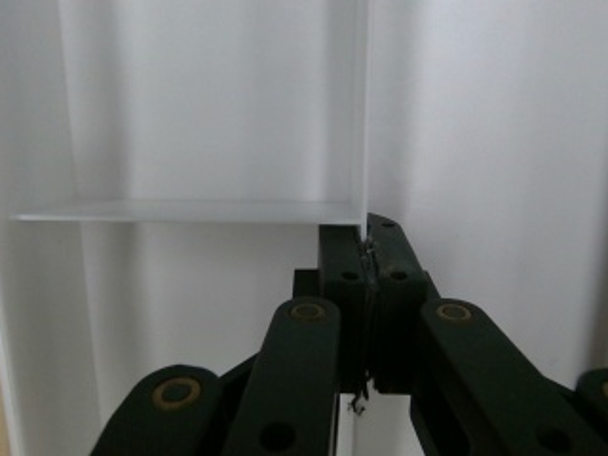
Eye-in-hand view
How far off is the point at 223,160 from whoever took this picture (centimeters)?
16.9cm.

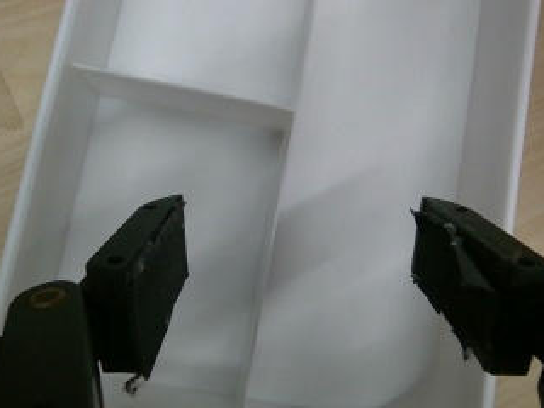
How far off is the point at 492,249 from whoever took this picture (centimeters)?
7.2cm.

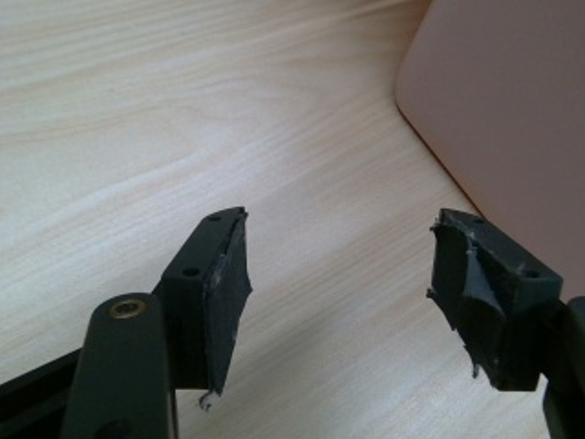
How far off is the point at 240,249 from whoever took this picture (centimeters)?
9.4cm.

